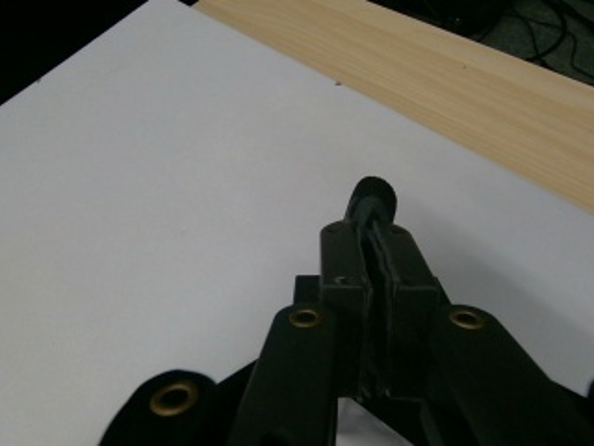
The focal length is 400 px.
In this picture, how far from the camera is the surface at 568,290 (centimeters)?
16 centimeters.
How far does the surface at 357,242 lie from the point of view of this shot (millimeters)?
95 millimeters.
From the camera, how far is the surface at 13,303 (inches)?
9 inches.
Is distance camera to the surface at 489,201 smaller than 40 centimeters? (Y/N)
Y.
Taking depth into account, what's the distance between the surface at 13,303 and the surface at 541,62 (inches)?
52 inches.
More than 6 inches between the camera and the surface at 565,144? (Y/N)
Y.
